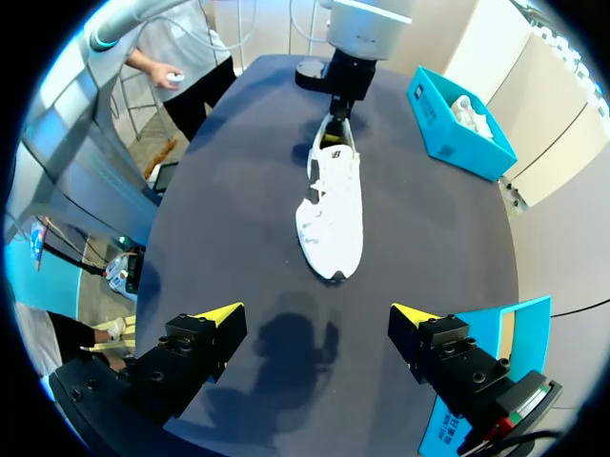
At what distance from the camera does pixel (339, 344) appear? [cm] Somewhere near 29.8 centimetres.
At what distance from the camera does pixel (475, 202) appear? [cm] Somewhere near 43.2 centimetres.
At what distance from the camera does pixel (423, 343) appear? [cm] Somewhere near 6.8 centimetres.
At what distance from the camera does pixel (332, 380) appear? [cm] Somewhere near 27.4 centimetres.
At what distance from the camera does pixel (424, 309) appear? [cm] Somewhere near 32.6 centimetres.
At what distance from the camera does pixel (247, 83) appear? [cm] Somewhere near 52.5 centimetres.
